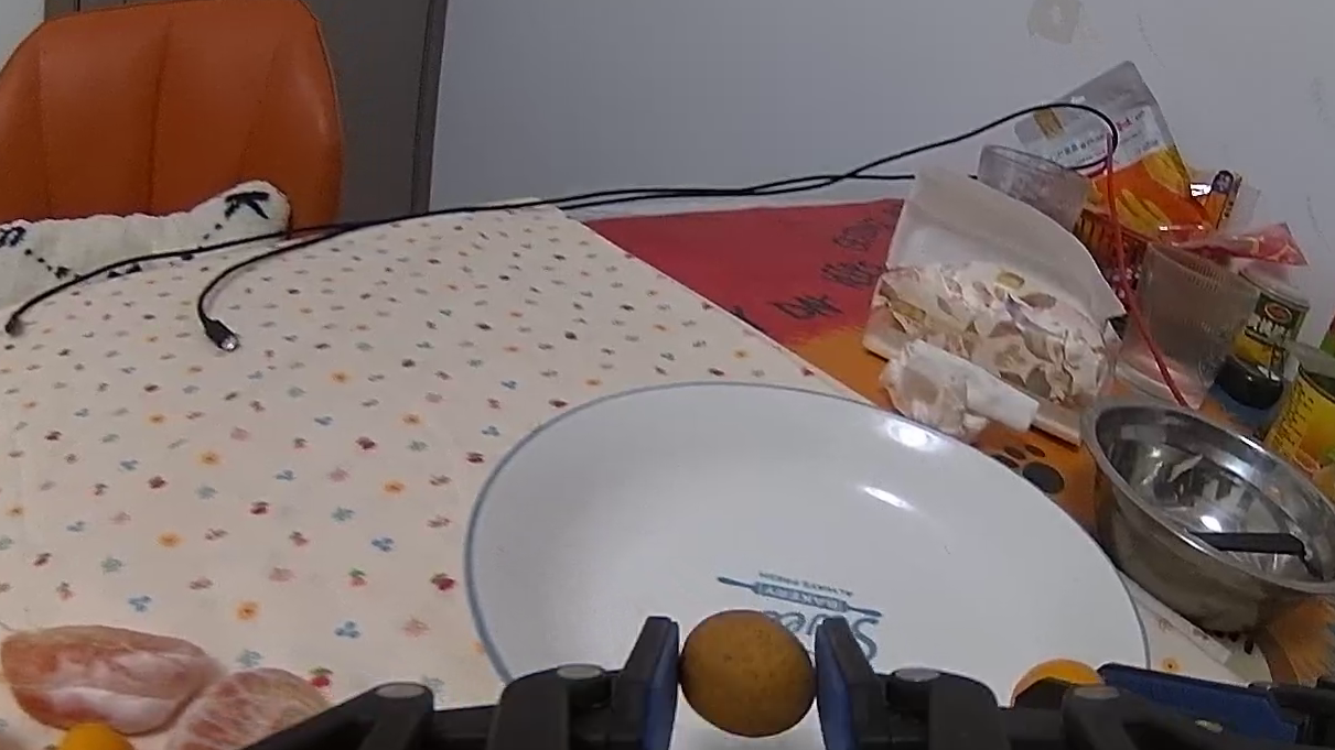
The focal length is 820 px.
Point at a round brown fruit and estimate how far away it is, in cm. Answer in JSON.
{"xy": [744, 664], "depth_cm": 14.1}
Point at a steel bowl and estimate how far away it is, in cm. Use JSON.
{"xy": [1179, 476], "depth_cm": 35.7}
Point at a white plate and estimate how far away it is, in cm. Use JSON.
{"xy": [682, 500], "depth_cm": 28.8}
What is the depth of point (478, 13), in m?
1.428
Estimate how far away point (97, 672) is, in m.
0.157
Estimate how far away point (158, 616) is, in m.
0.201
